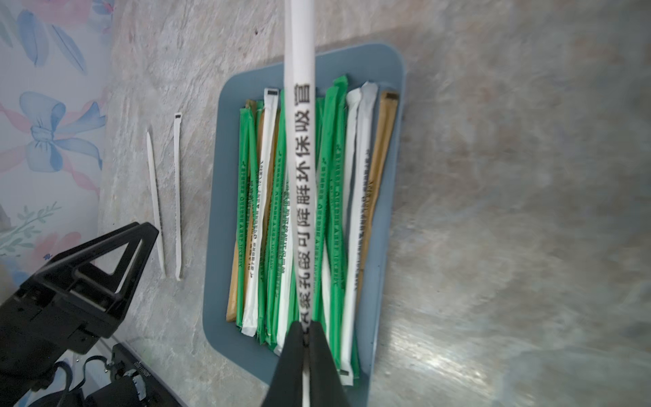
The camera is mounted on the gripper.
Which sits further from the lens, the spot at x=305, y=244 or the spot at x=180, y=21?

the spot at x=180, y=21

Find the depth of the spot at x=444, y=201. Give it in millimeters. No need to be exact.

175 millimetres

Which is farther from the spot the photo was taken from, the white printed straw located at x=299, y=141 or the spot at x=270, y=48?

the spot at x=270, y=48

Is the spot at x=301, y=175 less than 200 millimetres from the camera?

yes

